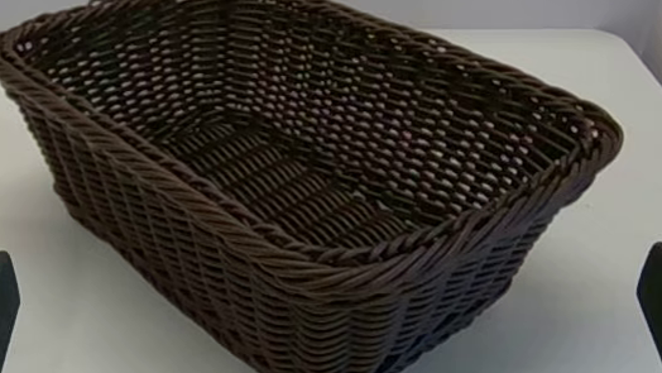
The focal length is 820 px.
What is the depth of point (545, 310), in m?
0.396
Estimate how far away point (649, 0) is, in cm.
64.4
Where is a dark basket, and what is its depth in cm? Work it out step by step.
Location: (301, 153)
Opposite edges: (150, 283), (369, 14)
Size in pixels = sqrt((369 - 150)**2 + (283 - 14)**2) = 347 px
True size ~ 19.1 cm
Distance = focal length * true size / size in pixels = 820 * 19.1 / 347 = 45.1 cm
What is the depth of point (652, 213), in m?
0.457
